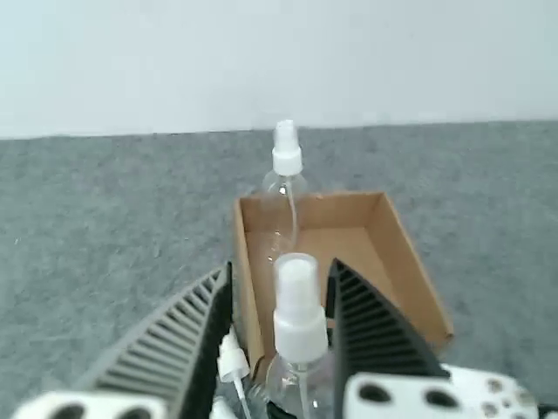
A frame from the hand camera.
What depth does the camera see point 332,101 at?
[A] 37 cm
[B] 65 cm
[B] 65 cm

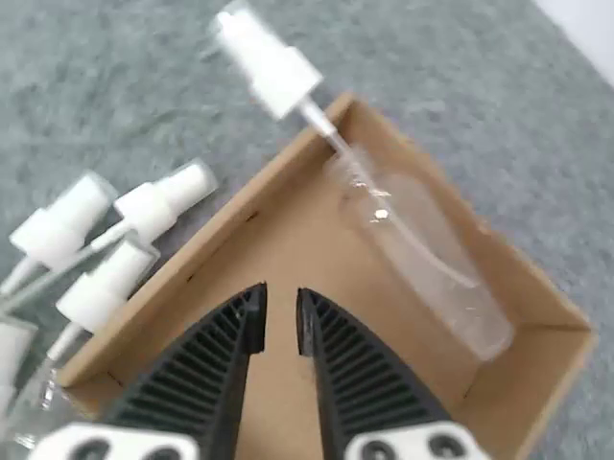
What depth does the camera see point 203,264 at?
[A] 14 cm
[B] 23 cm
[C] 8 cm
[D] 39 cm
[B] 23 cm

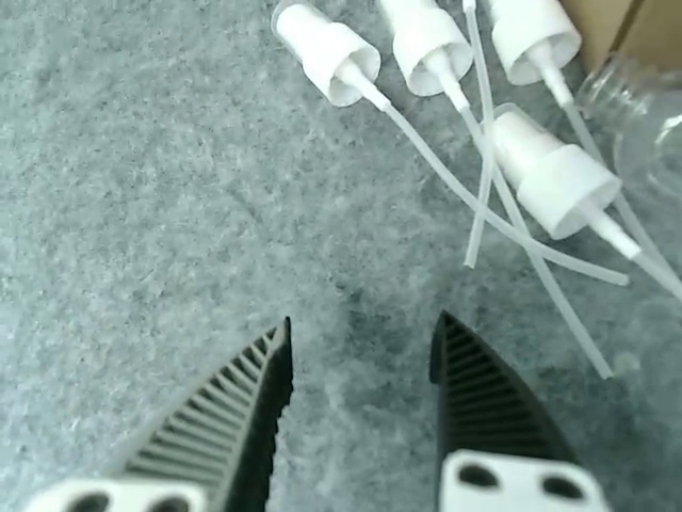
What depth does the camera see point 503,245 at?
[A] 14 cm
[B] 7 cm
[A] 14 cm

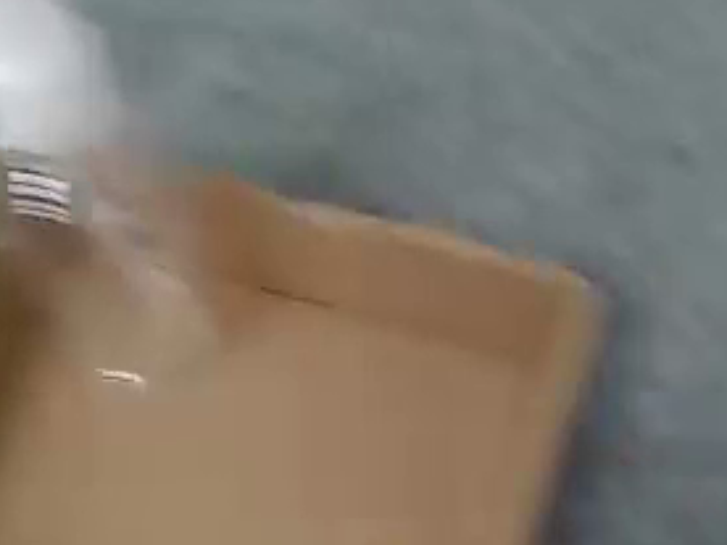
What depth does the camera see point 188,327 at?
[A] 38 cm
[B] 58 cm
[A] 38 cm

